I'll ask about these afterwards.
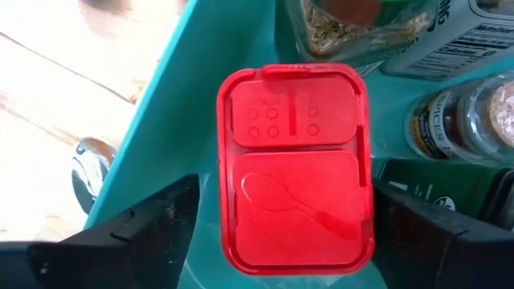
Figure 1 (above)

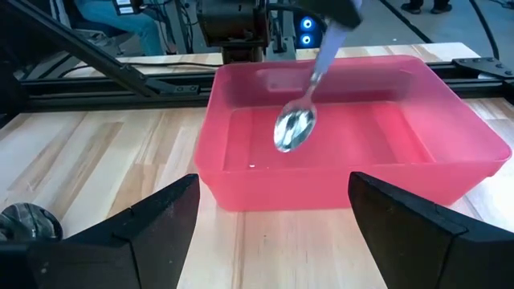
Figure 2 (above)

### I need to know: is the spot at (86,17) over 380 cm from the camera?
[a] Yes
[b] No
[b] No

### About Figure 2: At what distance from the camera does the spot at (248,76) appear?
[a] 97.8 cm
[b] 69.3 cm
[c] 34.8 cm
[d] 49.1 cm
[c] 34.8 cm

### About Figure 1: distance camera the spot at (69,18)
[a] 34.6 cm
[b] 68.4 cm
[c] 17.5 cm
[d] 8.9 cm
[c] 17.5 cm

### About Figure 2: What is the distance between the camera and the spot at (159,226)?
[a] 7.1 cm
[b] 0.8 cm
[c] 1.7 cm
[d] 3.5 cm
[a] 7.1 cm

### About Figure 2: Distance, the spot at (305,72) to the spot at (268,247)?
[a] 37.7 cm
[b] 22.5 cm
[b] 22.5 cm

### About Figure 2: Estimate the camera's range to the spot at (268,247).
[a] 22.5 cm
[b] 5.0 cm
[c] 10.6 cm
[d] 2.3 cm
[a] 22.5 cm

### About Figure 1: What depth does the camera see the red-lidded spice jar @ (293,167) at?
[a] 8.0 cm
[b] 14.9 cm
[a] 8.0 cm

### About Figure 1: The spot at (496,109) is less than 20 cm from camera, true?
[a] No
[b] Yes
[b] Yes

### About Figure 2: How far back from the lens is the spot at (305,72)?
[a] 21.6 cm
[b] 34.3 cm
[b] 34.3 cm

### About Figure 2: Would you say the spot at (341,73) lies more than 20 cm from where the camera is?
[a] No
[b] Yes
[b] Yes

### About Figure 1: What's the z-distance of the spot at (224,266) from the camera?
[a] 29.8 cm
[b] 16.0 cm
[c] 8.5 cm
[b] 16.0 cm

